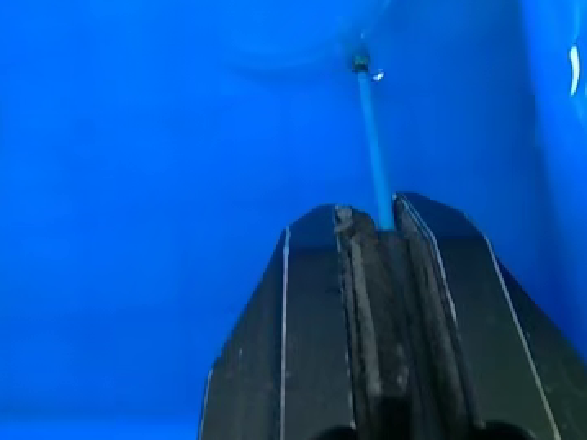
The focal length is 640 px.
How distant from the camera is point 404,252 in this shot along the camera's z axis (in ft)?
0.254

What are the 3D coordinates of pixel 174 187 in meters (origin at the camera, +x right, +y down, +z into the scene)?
(-0.031, -0.009, 0.167)

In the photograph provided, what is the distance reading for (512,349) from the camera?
6.2 centimetres

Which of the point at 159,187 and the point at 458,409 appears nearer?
the point at 458,409

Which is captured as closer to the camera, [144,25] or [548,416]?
[548,416]

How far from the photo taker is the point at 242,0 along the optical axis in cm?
15.4

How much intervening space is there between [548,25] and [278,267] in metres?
0.060

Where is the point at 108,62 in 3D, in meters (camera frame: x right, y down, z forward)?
(-0.052, -0.044, 0.179)

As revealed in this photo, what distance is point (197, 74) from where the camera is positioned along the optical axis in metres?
0.163

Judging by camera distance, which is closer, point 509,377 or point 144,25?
point 509,377

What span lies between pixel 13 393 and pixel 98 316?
36mm

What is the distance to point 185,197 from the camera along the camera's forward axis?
0.165 metres

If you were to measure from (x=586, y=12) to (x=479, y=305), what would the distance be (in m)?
0.042

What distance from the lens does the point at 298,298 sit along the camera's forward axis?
0.069 meters

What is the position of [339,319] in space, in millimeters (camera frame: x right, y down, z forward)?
(5, 10, 65)

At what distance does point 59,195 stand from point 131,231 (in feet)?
0.093

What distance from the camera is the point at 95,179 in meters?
0.181

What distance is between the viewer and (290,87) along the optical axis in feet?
0.486

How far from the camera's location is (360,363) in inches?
2.50

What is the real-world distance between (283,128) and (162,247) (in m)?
0.046
